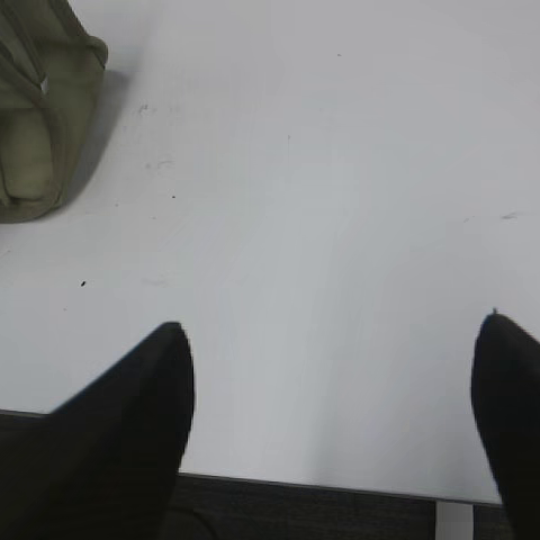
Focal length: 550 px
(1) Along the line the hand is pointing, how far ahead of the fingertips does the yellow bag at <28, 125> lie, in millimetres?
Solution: 268 millimetres along the approach axis.
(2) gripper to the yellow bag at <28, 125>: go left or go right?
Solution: Left!
